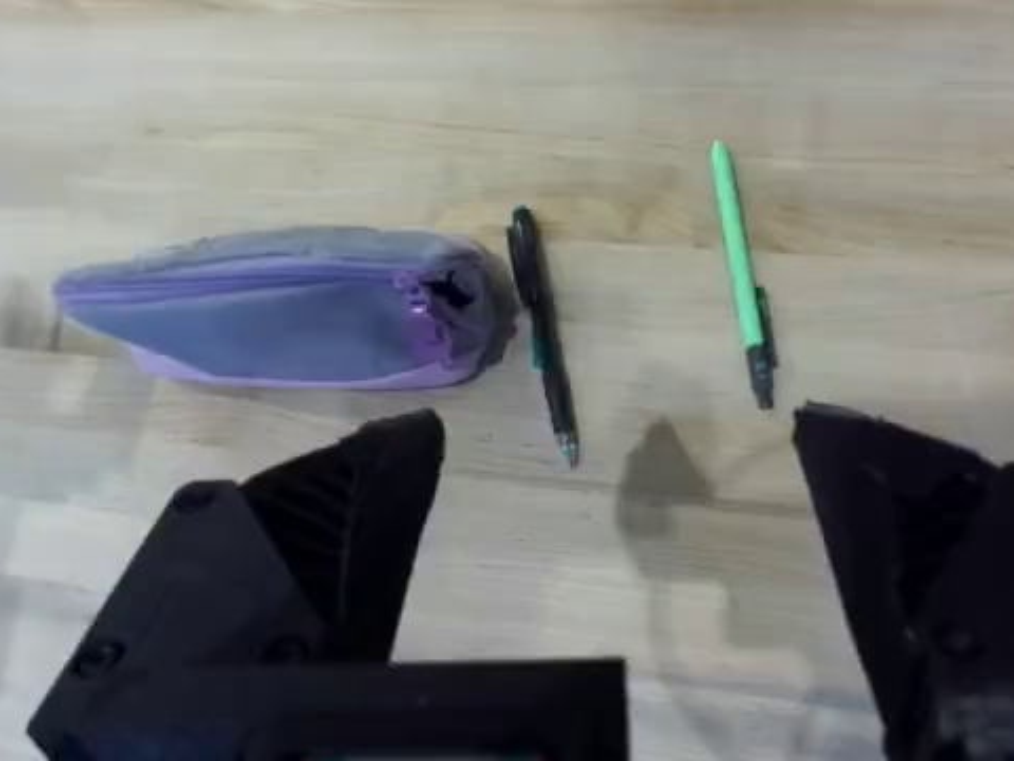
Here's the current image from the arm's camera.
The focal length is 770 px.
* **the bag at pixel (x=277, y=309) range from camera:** 0.364 metres.
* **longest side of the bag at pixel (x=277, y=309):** 0.227 metres.
